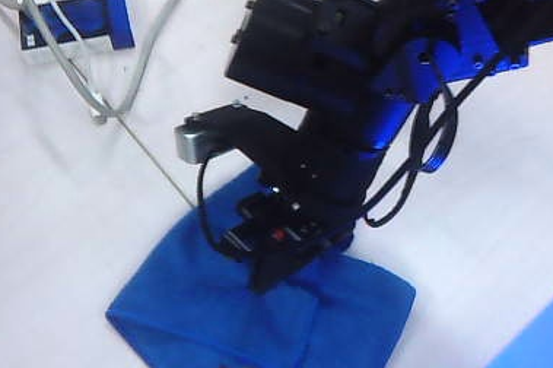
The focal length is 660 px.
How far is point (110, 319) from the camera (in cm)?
47.4
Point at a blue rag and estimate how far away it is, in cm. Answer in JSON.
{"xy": [320, 336], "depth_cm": 46.7}
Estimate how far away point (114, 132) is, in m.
0.57
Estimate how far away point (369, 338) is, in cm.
46.3
